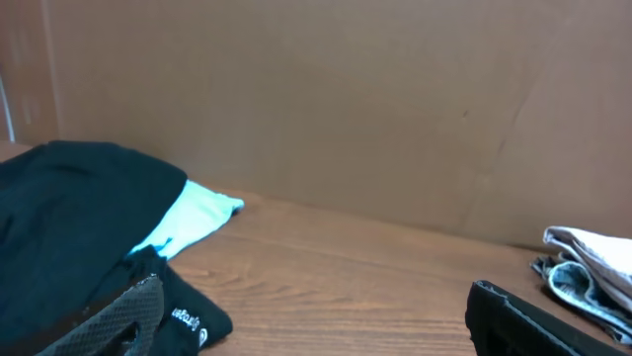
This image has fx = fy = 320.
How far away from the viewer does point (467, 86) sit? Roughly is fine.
56 cm
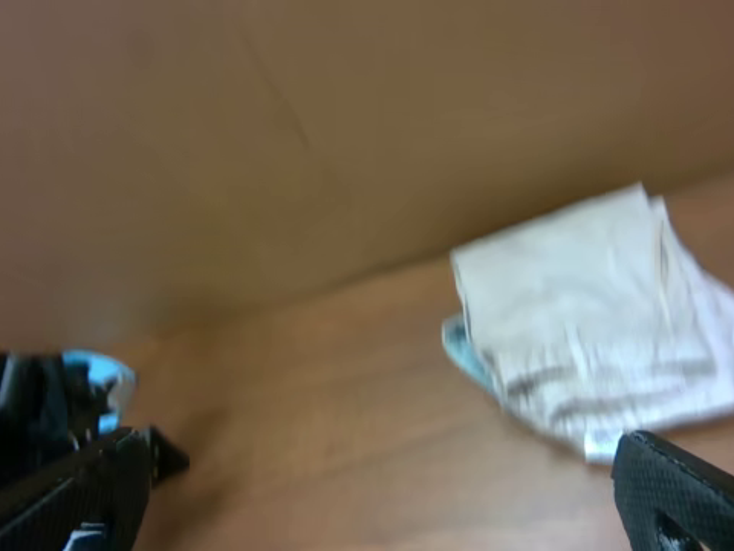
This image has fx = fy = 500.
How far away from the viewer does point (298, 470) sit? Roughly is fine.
65 cm
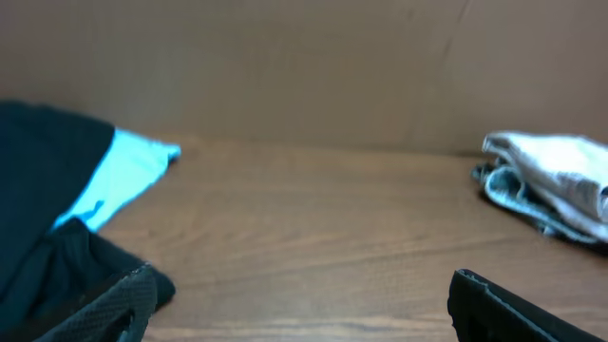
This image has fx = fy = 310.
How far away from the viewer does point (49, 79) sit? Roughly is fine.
48 cm
